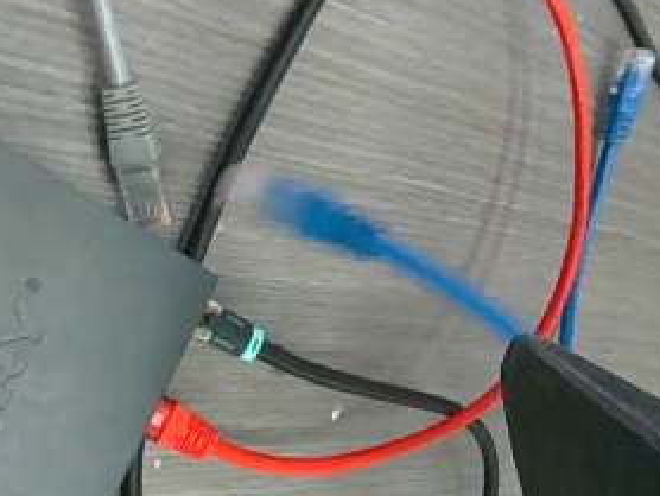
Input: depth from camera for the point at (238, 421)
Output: Approximately 316 mm.
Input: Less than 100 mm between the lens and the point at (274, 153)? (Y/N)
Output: N.
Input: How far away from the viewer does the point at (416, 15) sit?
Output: Approximately 342 mm.
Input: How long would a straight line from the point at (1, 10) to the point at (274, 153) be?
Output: Approximately 103 mm.
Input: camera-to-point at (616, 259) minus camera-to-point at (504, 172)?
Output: Approximately 83 mm.
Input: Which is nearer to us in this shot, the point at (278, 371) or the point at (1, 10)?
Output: The point at (1, 10).
